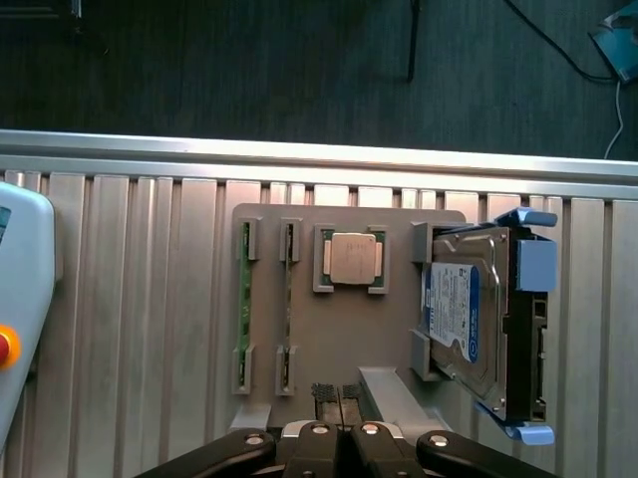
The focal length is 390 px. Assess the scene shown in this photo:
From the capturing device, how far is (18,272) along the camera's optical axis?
1.011 feet

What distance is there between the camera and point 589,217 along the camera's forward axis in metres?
0.365

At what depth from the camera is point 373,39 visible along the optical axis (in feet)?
4.002

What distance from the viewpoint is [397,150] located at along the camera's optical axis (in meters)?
0.361

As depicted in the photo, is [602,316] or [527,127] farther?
[527,127]

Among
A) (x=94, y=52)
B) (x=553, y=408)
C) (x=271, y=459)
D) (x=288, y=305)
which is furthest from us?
(x=94, y=52)

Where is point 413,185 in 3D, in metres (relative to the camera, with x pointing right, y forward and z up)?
(0.087, 0.360, 0.053)

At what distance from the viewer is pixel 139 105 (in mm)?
1174

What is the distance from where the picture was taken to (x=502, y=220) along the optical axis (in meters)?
0.218

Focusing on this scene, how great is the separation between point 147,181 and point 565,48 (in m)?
1.437

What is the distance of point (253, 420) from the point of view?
31.7 centimetres

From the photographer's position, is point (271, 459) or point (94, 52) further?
point (94, 52)

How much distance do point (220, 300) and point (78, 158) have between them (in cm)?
18.3

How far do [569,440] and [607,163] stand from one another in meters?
0.261

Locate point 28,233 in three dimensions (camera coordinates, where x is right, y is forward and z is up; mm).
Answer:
(-230, 308, 8)

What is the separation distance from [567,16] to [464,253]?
1.448 meters

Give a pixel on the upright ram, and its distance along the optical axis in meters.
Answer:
(289,324), 0.341 meters

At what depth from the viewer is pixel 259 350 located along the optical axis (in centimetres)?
34.3
